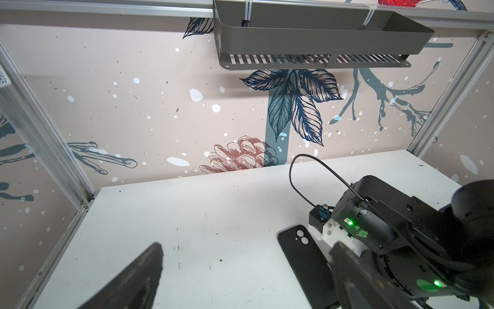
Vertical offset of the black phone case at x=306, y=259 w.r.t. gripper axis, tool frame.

269 mm down.

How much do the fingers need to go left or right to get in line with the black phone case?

131 mm to the right.

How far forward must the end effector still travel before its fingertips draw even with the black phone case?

169 mm.

